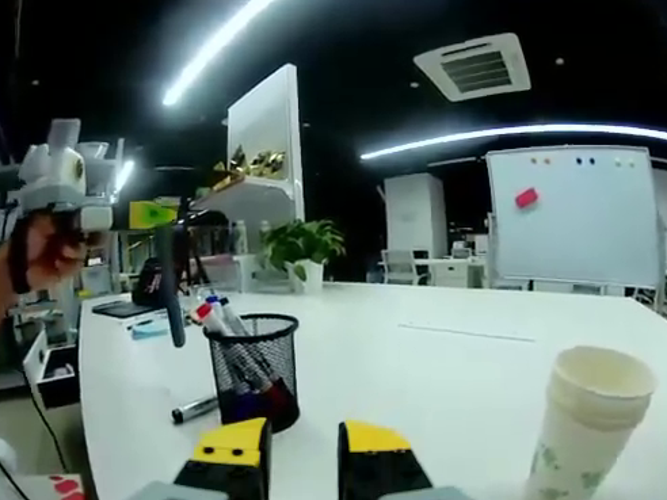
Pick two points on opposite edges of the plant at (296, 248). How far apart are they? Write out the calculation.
Real size ≈ 29.9 cm
Opposite edges: (273, 265), (332, 224)
Apparent size = √((332 - 273)² + (265 - 224)²) = 72 px
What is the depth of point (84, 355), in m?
0.424
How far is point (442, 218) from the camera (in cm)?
583.7
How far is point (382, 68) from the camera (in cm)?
215.7
